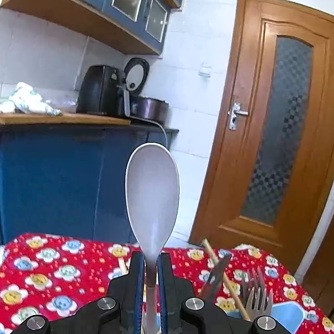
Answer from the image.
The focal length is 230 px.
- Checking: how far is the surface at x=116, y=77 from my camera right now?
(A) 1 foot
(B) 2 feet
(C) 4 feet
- C
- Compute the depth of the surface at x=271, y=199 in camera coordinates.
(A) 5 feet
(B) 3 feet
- A
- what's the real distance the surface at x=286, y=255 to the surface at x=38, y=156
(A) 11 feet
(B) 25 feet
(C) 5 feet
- C
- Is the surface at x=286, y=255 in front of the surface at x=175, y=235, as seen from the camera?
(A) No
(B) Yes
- B
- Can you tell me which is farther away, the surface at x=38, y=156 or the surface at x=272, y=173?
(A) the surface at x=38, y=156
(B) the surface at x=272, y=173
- B
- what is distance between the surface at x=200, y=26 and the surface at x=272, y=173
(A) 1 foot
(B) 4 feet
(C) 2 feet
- B
